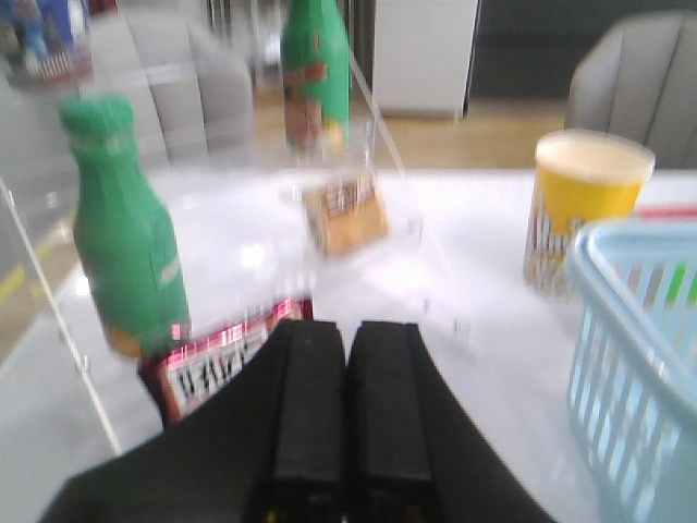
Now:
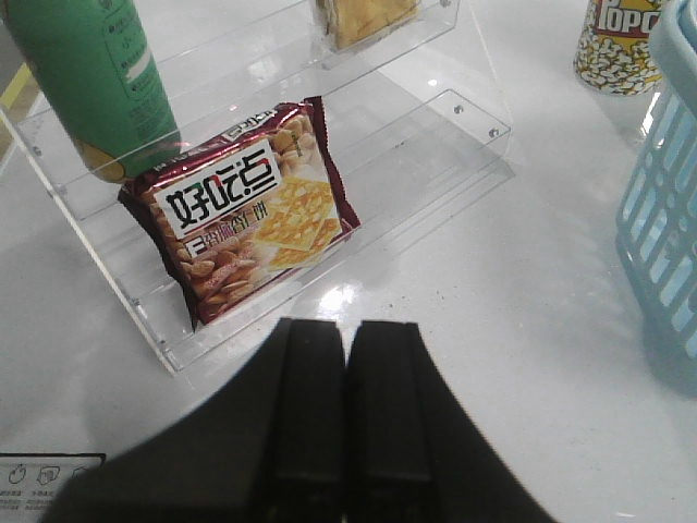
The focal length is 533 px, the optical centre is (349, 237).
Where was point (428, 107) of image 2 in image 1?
[401, 304]
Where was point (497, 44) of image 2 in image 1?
[458, 255]
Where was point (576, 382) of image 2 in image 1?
out of view
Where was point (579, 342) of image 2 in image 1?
hidden
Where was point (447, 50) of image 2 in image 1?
[417, 259]
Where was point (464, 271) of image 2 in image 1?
hidden
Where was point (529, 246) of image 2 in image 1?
[493, 430]
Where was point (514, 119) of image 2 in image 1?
[475, 316]
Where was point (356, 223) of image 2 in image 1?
hidden
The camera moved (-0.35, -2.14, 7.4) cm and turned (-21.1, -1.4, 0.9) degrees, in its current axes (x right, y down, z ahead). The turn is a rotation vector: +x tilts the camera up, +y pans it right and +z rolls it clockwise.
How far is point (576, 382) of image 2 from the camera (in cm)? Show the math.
Match in image 1: out of view, so can't triangulate
Depth by eye ≈ 36.7 cm
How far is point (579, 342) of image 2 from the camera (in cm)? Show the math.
Match in image 1: hidden, so can't triangulate
Depth by eye ≈ 38.5 cm
